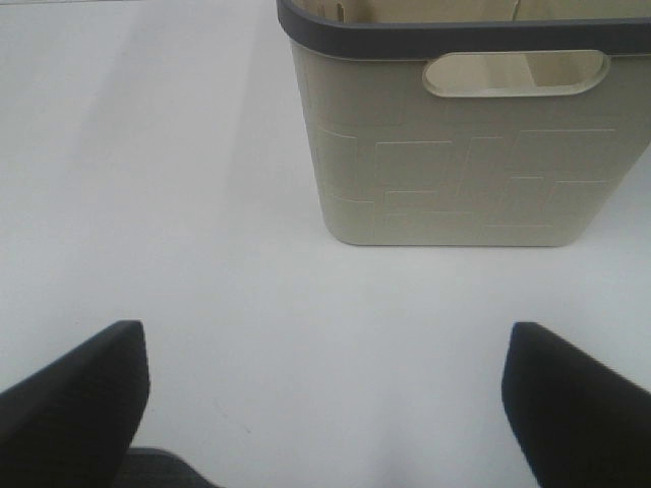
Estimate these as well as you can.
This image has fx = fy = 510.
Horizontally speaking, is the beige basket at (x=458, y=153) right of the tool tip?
Yes

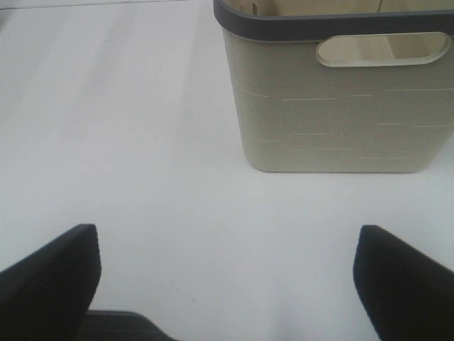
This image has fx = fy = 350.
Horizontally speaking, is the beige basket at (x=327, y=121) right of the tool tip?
Yes

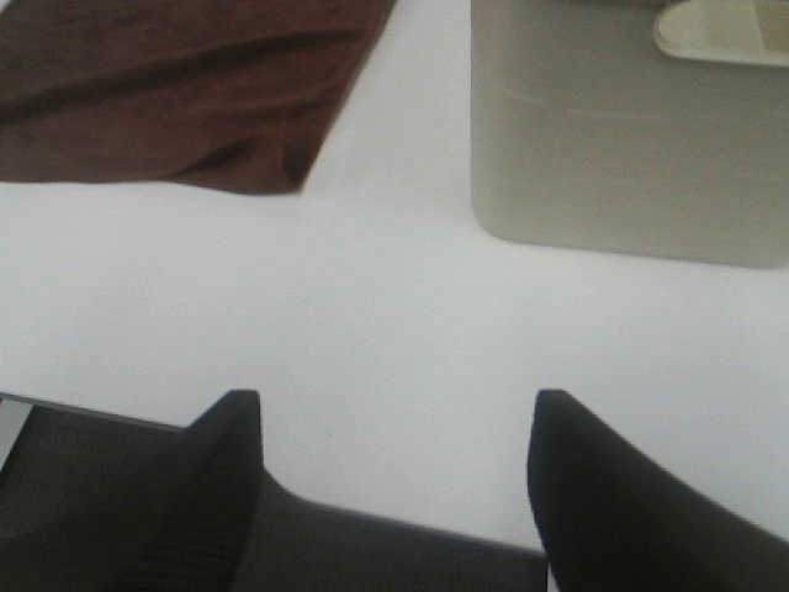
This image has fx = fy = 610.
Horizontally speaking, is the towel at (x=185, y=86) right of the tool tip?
No

